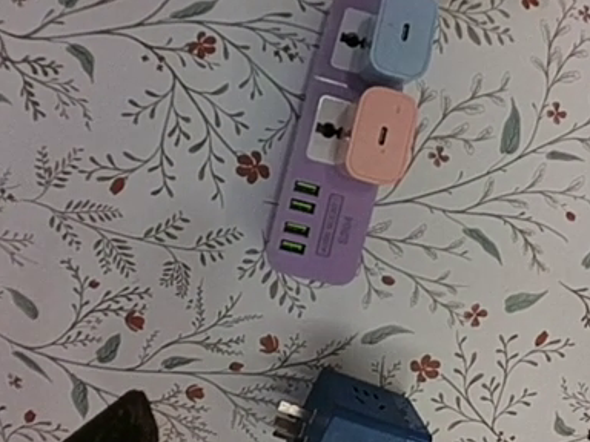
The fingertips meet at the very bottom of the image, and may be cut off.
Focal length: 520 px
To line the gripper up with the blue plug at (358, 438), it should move 0.8 cm left and 14.4 cm down.
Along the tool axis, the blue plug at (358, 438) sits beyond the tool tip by 9.9 cm.
